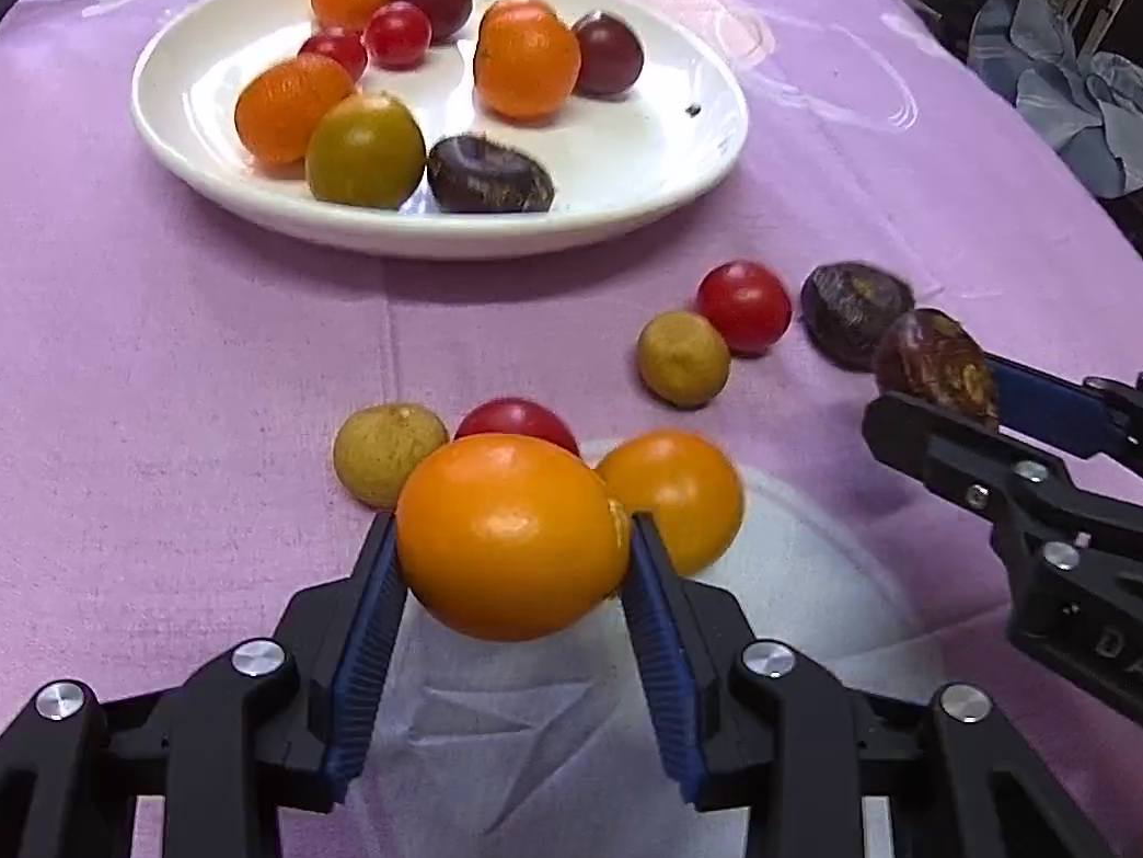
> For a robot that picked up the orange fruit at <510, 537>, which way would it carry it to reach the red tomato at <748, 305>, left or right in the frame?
right
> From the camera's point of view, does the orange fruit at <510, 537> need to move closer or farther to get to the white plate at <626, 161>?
farther
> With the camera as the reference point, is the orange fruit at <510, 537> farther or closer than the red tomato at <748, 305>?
closer
